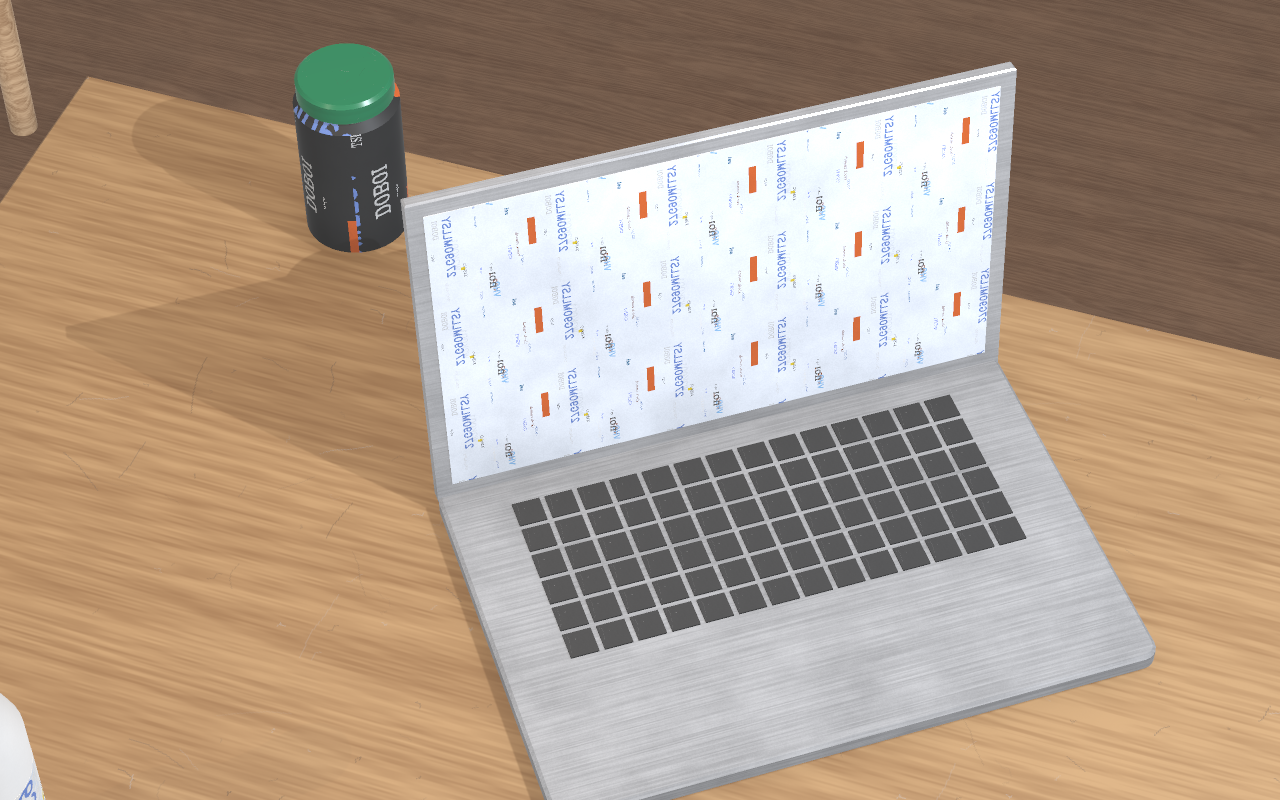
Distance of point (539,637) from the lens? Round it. Approx. 5 feet
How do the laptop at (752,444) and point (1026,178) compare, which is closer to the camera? The laptop at (752,444)
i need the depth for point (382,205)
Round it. Approx. 6 feet
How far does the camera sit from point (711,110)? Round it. Approx. 10 feet
